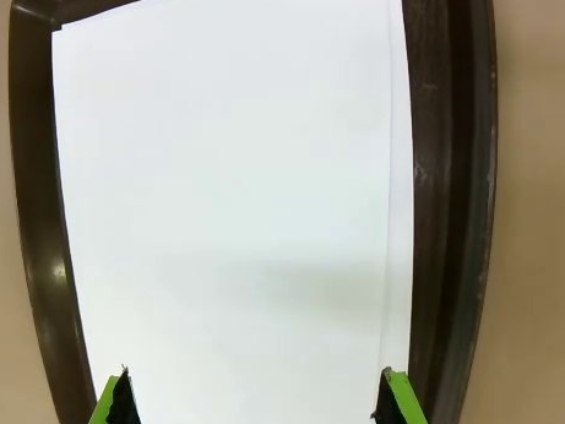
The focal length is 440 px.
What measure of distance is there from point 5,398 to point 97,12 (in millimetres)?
397

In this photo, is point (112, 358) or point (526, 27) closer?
point (526, 27)

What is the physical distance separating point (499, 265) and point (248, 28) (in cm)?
16.9

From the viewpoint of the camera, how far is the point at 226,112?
22.6 cm

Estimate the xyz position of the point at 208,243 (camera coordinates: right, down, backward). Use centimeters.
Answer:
(-4.1, 1.7, -24.4)

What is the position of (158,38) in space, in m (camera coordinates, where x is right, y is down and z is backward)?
(-0.069, -0.100, -0.233)

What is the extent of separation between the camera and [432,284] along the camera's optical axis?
0.203 m

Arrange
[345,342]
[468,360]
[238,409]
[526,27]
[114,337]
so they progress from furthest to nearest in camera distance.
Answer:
[114,337] > [238,409] > [345,342] > [468,360] > [526,27]

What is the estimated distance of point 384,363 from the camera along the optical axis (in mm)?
218

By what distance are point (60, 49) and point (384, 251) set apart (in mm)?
240

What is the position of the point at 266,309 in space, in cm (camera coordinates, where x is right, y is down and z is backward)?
(-0.8, 5.3, -23.8)

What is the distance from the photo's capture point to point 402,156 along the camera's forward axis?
0.652 feet

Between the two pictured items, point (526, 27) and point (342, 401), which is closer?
point (526, 27)

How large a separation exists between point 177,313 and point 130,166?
0.094m

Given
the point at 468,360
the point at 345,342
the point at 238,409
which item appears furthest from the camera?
the point at 238,409

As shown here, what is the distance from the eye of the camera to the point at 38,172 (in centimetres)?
27.2

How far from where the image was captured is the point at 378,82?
0.197 m

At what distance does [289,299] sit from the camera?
23.2 centimetres

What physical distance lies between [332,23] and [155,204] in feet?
0.463

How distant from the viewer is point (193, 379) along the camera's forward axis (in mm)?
267

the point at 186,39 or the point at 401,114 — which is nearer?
the point at 401,114

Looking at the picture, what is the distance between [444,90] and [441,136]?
0.070 ft

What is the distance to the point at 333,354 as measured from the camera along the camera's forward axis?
0.747 ft
